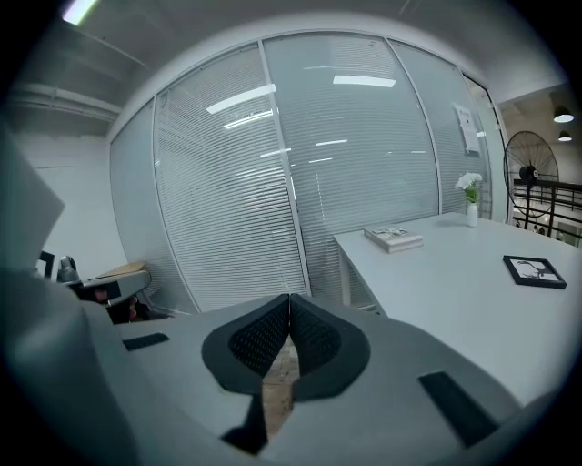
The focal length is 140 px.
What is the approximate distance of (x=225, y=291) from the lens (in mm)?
987

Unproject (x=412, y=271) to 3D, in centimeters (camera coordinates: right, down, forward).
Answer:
(34.0, 11.1, 30.6)

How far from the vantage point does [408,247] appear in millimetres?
425

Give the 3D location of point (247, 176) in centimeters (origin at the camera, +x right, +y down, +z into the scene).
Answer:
(-26.9, -34.2, 78.0)

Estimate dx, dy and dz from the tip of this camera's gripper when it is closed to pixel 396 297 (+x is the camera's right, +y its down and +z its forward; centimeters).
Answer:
(24.0, 9.2, 14.1)

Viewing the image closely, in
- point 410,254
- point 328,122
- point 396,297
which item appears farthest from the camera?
point 328,122

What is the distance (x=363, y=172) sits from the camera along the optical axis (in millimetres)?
718

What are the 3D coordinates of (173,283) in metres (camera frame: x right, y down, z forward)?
(-1.133, 0.489, 1.023)

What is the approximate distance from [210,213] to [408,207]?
1.32 m

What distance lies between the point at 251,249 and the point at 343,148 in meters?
0.85

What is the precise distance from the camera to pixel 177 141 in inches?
28.97

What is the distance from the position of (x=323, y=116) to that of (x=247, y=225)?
2.678ft

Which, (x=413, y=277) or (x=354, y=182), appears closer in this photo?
(x=413, y=277)

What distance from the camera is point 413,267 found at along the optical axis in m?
0.32

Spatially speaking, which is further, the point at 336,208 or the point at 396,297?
the point at 336,208

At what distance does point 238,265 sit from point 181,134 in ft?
3.54

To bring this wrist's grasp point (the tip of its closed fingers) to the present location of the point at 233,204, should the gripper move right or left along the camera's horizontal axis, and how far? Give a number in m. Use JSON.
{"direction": "left", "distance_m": 0.368}

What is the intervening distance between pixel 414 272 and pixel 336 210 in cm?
54.9

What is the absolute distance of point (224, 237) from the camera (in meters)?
0.88

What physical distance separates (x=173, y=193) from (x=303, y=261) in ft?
3.56

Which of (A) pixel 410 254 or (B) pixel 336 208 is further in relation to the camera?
(B) pixel 336 208

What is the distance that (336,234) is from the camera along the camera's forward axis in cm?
81.0

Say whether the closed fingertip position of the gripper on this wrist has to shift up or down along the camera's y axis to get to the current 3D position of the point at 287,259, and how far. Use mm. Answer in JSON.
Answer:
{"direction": "down", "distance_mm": 128}

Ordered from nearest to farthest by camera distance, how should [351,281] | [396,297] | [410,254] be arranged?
1. [396,297]
2. [410,254]
3. [351,281]

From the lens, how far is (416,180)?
0.69 m

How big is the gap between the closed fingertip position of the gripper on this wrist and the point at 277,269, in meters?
0.83

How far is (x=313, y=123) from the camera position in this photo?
0.67 metres
